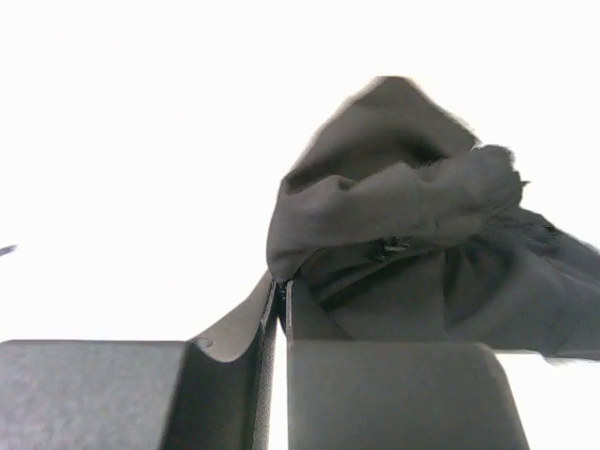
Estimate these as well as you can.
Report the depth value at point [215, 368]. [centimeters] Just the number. 4.5
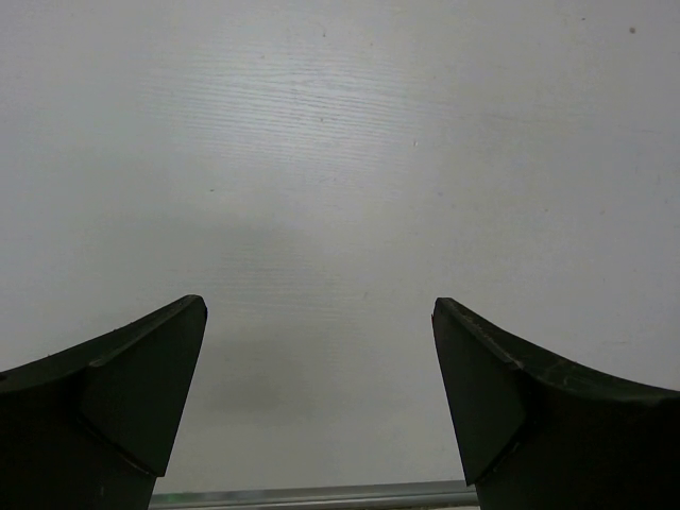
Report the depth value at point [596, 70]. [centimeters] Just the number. 40.8
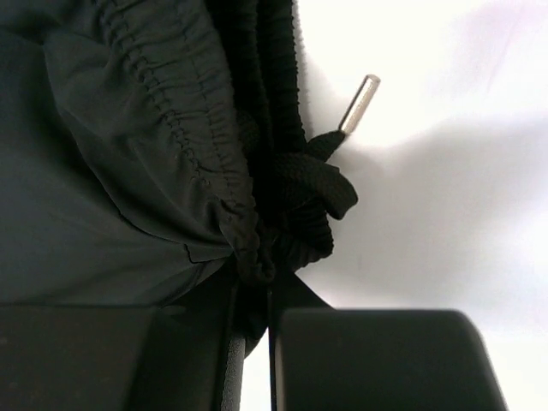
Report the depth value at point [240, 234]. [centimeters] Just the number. 11.8
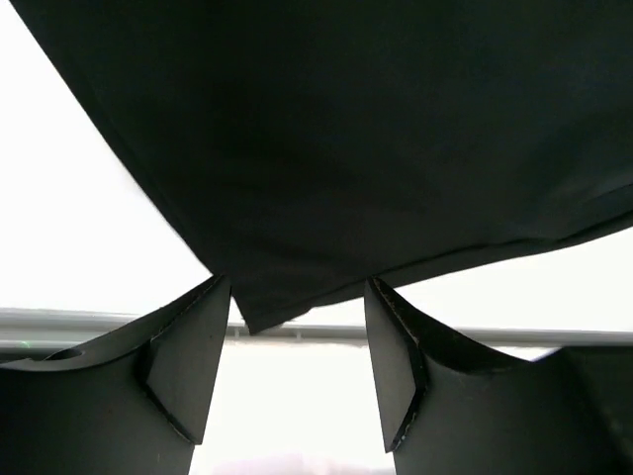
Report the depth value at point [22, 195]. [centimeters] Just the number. 18.7
